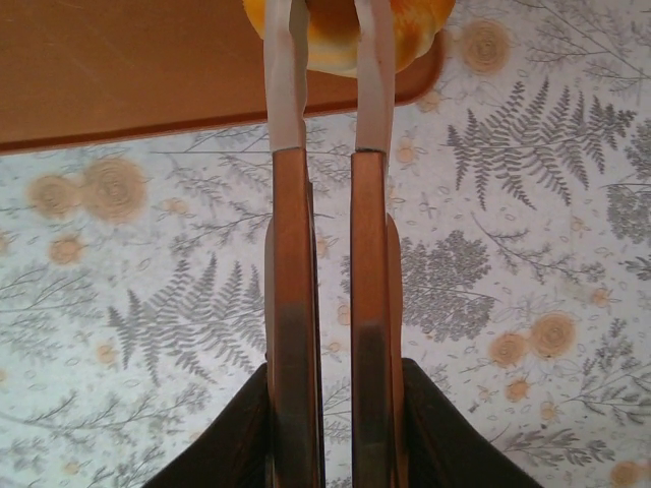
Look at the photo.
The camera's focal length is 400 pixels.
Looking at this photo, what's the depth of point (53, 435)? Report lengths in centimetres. Maybe 29.7 cm.
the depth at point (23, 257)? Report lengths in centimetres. Roughly 27.7 cm from the viewpoint.
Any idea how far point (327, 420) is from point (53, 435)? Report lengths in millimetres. About 208 mm.
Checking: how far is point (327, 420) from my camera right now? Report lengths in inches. I'd say 12.6 in.
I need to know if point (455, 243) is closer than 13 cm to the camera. Nope.
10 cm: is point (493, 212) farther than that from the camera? Yep.
